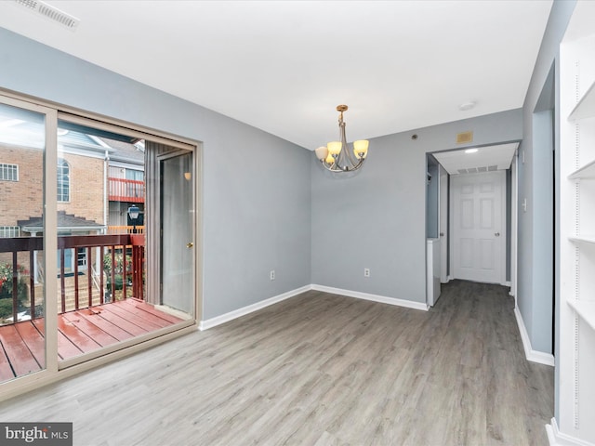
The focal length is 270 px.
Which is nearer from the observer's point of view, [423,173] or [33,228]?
[33,228]

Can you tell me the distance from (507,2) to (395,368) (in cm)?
267

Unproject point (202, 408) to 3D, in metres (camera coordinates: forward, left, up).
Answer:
(1.77, 0.63, -1.23)

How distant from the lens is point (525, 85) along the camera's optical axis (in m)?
2.53

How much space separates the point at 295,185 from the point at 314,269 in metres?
1.54

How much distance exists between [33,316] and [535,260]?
4.04m

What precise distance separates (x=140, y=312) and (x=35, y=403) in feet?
5.21

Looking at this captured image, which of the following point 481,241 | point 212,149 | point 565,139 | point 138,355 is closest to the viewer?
point 565,139

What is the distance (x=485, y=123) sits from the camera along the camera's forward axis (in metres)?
3.24

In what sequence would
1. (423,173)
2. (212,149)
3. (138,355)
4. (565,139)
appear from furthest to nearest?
(423,173)
(212,149)
(138,355)
(565,139)

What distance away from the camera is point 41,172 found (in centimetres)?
204

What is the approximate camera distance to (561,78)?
1.42 meters

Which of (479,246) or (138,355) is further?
(479,246)

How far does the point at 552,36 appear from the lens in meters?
1.61

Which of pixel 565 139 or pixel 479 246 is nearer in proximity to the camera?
pixel 565 139

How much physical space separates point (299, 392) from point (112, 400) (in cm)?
130

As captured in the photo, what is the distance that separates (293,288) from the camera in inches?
173

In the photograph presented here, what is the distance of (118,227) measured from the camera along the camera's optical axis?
3.27 meters

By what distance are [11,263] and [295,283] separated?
3303 mm

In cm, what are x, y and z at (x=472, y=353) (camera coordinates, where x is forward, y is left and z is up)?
(250, -164, -122)

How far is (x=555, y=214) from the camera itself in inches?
63.2

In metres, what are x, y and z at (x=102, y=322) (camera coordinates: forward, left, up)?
(3.02, 2.20, -1.13)

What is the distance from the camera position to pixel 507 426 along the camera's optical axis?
161 cm
